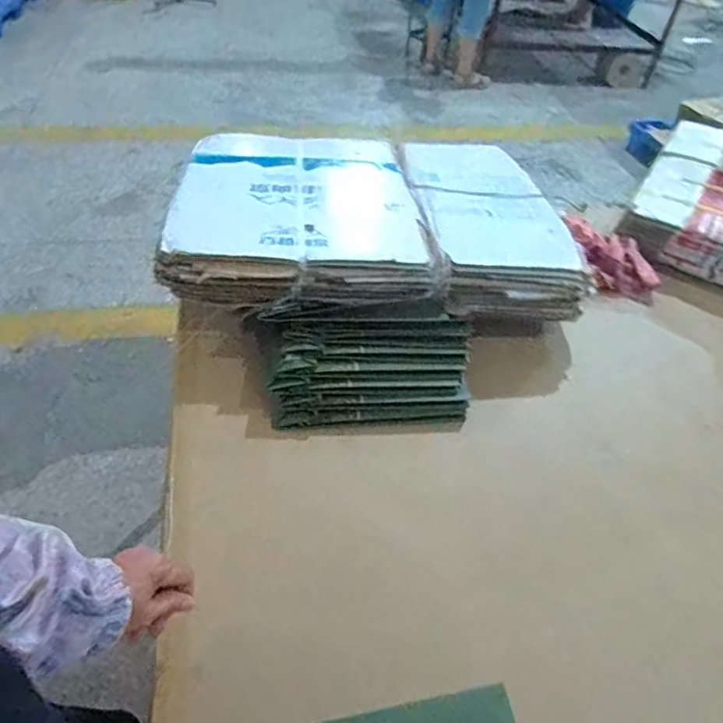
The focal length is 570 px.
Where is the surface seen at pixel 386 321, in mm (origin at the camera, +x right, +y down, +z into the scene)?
(36, -57, 805)

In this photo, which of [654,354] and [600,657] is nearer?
[600,657]

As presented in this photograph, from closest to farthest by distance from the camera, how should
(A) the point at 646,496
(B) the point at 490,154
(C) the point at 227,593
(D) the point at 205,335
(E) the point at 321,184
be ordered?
(C) the point at 227,593, (A) the point at 646,496, (D) the point at 205,335, (E) the point at 321,184, (B) the point at 490,154

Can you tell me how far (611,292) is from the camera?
1.070 meters

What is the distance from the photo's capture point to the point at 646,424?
0.808 m

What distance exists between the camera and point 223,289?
79.0 centimetres

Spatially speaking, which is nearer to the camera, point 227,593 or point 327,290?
point 227,593

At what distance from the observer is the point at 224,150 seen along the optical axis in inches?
43.56

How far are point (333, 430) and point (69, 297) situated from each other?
175.1 centimetres

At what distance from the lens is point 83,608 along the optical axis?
0.434m

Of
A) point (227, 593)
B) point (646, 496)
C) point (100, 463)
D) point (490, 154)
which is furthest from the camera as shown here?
point (100, 463)

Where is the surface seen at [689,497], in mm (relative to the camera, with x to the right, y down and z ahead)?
(429, 178, 745)

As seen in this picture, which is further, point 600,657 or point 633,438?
point 633,438

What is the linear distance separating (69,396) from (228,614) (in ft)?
4.377

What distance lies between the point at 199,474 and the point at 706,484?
669 millimetres

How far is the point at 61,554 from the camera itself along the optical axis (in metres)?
0.445

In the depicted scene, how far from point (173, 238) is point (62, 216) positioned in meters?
2.124

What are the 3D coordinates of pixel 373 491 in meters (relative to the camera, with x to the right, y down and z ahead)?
(0.015, 0.167, 0.726)

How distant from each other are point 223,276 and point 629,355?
635 millimetres

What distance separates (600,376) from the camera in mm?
873

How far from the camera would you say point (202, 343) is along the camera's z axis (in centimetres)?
84.6

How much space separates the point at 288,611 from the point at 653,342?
27.57 inches

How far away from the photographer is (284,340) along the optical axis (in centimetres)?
77.5
